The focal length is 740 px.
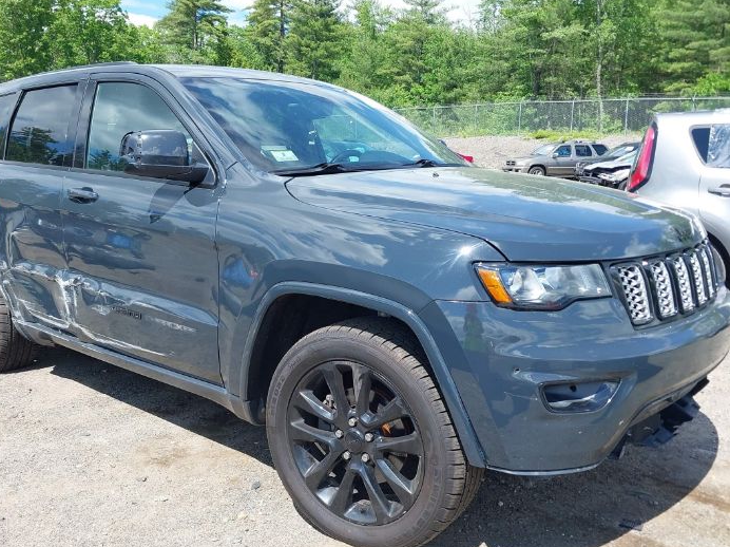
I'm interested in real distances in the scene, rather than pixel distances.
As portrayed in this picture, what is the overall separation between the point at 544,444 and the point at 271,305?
1.19 meters

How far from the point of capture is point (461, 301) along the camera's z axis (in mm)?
2466

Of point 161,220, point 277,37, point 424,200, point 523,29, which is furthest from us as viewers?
point 277,37

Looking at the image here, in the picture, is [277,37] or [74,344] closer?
[74,344]

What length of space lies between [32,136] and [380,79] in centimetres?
5665

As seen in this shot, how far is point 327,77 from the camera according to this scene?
196 ft

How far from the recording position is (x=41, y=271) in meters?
4.13

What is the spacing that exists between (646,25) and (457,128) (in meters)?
22.3

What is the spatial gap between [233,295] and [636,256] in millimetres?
1581

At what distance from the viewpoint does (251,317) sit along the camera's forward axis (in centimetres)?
302

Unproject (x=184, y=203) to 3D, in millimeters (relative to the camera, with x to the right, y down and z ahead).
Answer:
(-810, -314, 3318)

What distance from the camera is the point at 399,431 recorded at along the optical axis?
9.13 ft

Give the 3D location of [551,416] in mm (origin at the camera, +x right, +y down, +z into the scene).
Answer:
(612, 470, 2439)

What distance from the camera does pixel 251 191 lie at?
3.11 m

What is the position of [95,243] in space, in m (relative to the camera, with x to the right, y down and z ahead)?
(-1.36, -0.15, 3.71)

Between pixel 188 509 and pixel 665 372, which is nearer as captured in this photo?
pixel 665 372

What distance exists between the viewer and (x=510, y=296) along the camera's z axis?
8.05 feet

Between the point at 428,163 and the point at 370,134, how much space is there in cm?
36

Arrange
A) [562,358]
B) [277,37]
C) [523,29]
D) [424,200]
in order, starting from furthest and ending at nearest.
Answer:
[277,37]
[523,29]
[424,200]
[562,358]

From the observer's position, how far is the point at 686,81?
47.6 m

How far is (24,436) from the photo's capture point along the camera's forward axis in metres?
3.96

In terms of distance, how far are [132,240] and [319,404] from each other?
4.26 ft

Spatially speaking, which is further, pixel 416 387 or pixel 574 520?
pixel 574 520
